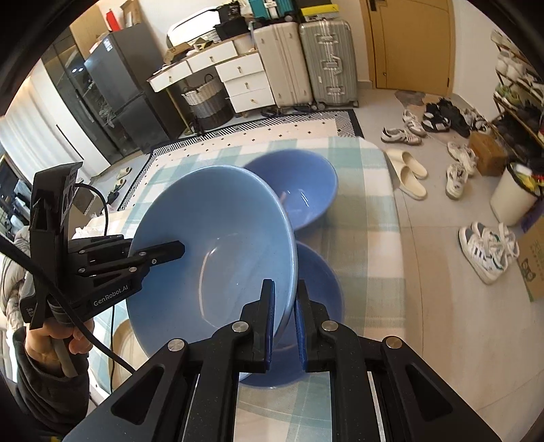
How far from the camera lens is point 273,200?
13.2cm

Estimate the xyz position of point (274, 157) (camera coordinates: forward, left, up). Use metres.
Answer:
(0.365, 0.013, 0.143)

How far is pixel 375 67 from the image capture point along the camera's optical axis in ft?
4.609

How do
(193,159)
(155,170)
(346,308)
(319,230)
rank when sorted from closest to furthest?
1. (346,308)
2. (319,230)
3. (193,159)
4. (155,170)

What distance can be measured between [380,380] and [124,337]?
1.565 ft

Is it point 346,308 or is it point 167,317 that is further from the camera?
point 346,308

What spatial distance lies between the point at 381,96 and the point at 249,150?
1772mm

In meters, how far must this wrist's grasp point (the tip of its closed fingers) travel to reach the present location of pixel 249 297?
0.067

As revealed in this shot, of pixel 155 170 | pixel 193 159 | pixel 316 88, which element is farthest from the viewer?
pixel 155 170

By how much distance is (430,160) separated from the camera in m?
0.972

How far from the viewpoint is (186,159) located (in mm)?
622

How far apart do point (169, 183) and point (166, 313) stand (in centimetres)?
51.9

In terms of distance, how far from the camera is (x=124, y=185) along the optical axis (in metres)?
1.766

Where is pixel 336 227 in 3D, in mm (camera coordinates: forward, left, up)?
(357, -97, 14)

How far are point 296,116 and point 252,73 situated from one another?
20.54 inches

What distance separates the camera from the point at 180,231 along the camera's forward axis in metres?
0.207

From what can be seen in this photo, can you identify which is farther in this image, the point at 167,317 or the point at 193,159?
the point at 193,159

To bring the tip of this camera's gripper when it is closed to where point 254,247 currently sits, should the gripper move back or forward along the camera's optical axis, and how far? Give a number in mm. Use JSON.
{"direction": "forward", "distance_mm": 66}

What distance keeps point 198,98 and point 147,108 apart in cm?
60.3

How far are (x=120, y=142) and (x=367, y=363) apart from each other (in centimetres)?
310.9

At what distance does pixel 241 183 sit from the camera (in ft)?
0.540

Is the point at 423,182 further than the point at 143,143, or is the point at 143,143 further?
the point at 143,143

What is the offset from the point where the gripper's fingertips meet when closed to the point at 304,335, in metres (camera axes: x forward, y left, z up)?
(-0.053, -0.008, -0.004)

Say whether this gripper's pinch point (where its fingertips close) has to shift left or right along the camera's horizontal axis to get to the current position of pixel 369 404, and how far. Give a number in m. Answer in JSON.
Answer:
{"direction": "right", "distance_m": 0.024}

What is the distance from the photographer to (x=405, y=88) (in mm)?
1503

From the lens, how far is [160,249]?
185 mm

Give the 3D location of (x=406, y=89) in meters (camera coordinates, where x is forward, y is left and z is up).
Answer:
(1.516, -1.328, 1.548)
